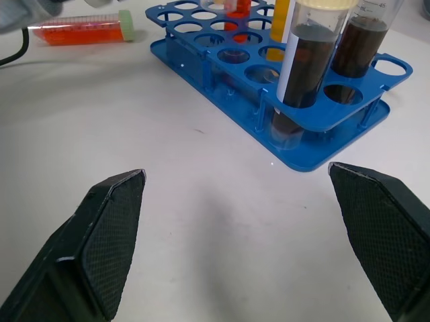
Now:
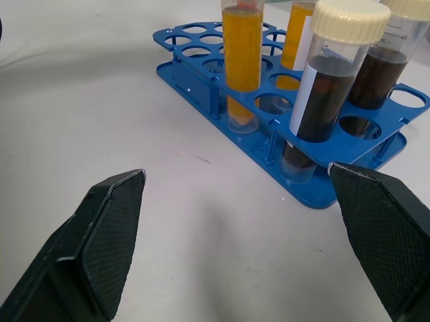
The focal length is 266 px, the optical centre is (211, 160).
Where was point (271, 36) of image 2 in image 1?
[261, 11]
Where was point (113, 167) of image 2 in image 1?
[113, 139]
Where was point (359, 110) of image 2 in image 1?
[343, 78]
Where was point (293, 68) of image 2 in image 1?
[282, 41]
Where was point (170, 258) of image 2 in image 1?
[169, 217]
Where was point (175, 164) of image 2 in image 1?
[171, 135]
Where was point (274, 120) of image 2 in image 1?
[262, 89]
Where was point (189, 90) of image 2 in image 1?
[182, 65]
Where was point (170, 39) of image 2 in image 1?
[162, 16]
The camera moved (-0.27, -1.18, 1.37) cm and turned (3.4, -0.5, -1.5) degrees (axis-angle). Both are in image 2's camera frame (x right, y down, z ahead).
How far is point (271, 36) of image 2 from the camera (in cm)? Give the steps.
In image 1: (261, 11)
Lens distortion: small
Corrected for the turn = (261, 11) rotated by (-3.4, 0.5, 1.5) degrees = (265, 32)
Disparity in x = 265 - 271 = -6 px, too small to triangulate
Depth ≈ 31.4 cm
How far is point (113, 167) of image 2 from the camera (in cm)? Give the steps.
In image 1: (113, 139)
Lens distortion: small
Corrected for the turn = (113, 139) rotated by (-3.4, 0.5, 1.5) degrees = (116, 152)
Disparity in y = 152 - 167 = -15 px
Pixels from centre = 152 - 160 = -8 px
Depth = (focal length · move down - pixels from centre · move ahead) / disparity = (266 · (-1.18) - (-8) · 1.37) / (-15) = (-313.88 - (-10.96)) / (-15) = -302.92 / (-15) = 20.2 cm
